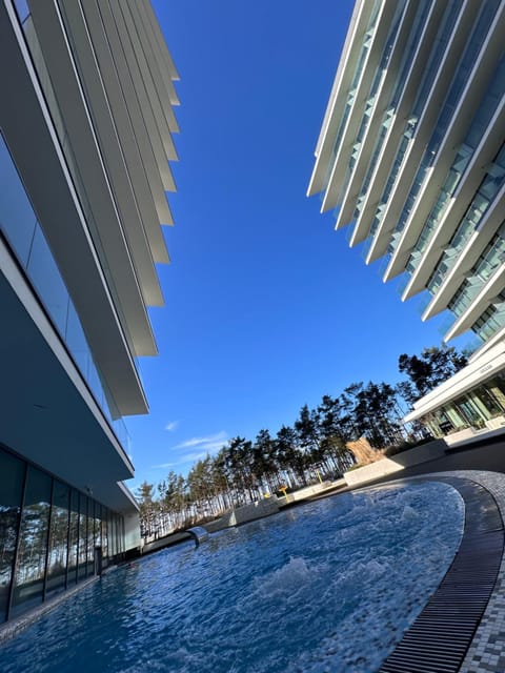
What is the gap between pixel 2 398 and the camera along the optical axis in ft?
18.3

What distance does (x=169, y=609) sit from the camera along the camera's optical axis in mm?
6703

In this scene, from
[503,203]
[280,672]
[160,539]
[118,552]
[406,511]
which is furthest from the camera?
[160,539]

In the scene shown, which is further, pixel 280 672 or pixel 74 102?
pixel 74 102

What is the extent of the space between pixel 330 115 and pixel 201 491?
57.9 metres

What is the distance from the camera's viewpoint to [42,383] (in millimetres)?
5551

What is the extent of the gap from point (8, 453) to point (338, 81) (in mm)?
28045

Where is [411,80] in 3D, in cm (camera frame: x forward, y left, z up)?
(1631, -888, 1426)

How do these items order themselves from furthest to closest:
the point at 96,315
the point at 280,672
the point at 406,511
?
the point at 96,315
the point at 406,511
the point at 280,672

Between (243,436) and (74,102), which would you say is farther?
(243,436)

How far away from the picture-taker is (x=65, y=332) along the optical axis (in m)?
5.62

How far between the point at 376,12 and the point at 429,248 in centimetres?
1466

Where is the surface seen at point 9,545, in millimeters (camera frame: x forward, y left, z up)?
(7133, 5904, -5085)

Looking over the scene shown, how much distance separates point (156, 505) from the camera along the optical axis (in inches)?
2164

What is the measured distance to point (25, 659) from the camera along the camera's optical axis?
17.2ft

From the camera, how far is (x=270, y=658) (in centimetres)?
339

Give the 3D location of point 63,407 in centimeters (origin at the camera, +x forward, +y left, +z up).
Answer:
(653, 421, -158)

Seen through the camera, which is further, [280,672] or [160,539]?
[160,539]

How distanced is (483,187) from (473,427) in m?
16.5

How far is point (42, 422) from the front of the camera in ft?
22.4

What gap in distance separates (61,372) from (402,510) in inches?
373

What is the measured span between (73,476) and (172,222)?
16.8 metres

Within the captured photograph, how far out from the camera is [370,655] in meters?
2.69
